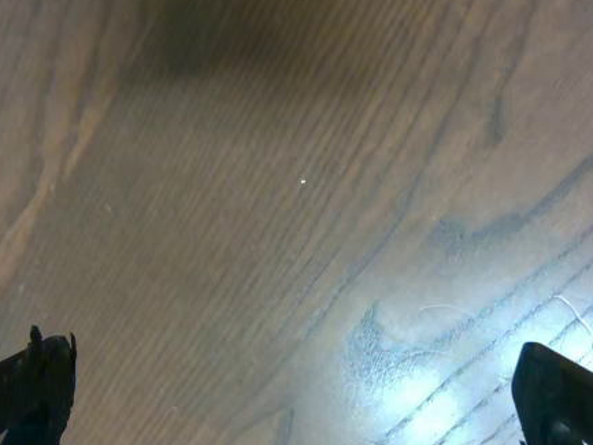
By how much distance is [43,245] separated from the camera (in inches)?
10.41

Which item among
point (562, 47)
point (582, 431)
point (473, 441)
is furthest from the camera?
point (473, 441)

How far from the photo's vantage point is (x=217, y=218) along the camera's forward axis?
242 millimetres

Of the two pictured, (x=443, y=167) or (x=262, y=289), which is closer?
(x=443, y=167)

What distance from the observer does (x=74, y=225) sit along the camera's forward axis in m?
0.258

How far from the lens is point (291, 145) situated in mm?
229

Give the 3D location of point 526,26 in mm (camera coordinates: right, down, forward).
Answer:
(106, -90, 201)

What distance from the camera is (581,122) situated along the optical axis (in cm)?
20.4

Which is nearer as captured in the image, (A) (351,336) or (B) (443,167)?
(B) (443,167)

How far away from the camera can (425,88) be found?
21.3 centimetres

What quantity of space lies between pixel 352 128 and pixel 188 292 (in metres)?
0.128

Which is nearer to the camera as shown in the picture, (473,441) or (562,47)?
(562,47)

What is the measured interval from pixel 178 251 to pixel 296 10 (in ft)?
0.465

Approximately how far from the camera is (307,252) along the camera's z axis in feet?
0.774

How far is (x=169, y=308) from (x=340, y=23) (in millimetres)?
179

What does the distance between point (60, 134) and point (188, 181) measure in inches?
3.21

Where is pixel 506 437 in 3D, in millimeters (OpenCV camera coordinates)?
(109, 112, 232)

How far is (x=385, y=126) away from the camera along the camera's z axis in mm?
219

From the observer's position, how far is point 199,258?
9.73 inches

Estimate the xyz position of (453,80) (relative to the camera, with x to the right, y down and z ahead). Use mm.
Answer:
(75, -68, 210)

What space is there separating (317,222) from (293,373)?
0.086 meters

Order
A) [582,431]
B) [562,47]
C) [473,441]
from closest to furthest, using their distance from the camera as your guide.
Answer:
1. [582,431]
2. [562,47]
3. [473,441]

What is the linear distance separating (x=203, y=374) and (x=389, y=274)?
0.399 ft
